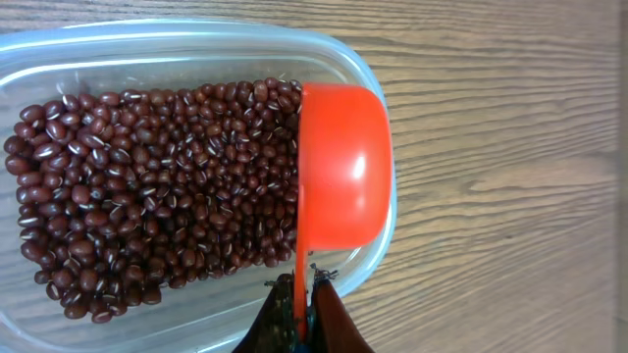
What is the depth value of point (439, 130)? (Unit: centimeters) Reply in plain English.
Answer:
Point (439, 130) appears at a camera distance of 25.3 centimeters.
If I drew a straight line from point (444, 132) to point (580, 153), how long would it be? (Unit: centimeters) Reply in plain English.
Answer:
The estimated distance from point (580, 153) to point (444, 132) is 20.1 centimeters.
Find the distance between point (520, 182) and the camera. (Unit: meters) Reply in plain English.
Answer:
Relative to the camera, point (520, 182) sits at a depth of 0.300 meters.
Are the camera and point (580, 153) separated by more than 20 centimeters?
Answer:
Yep.
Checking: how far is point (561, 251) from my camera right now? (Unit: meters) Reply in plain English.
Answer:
Relative to the camera, point (561, 251) sits at a depth of 0.338 meters.
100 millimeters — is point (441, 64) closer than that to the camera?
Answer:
Nope.
